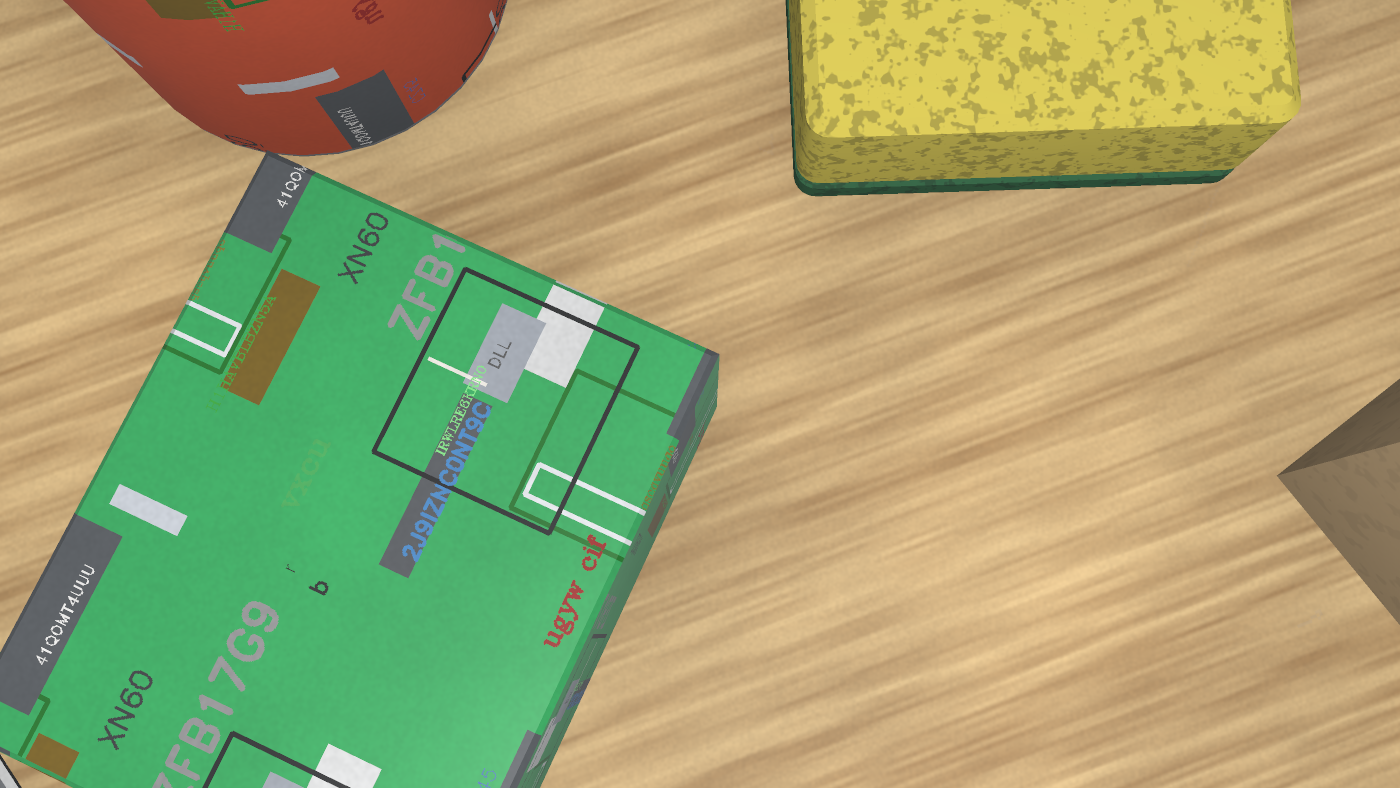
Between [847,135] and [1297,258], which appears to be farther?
[1297,258]

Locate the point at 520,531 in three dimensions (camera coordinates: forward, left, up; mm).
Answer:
(180, 23, -17)

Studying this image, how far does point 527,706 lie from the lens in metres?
0.176

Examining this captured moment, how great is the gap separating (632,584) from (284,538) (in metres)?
0.058

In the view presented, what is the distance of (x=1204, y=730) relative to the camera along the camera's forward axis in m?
0.221

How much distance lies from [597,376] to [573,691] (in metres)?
0.046

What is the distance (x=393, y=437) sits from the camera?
0.182 m

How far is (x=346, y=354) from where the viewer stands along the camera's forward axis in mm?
184

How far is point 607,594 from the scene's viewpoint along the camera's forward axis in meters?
0.180

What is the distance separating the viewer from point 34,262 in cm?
23.3

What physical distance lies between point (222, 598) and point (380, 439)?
0.091ft

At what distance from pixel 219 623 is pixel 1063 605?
0.126 m

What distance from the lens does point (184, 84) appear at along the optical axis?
8.09 inches

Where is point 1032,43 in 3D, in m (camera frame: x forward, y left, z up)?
(0.206, -0.048, 0.051)

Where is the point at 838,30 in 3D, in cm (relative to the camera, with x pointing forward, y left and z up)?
(20.7, -2.0, 5.3)

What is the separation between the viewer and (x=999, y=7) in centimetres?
20.7

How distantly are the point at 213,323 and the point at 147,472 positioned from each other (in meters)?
0.021

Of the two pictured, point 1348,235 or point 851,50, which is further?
point 1348,235

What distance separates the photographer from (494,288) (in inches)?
7.29
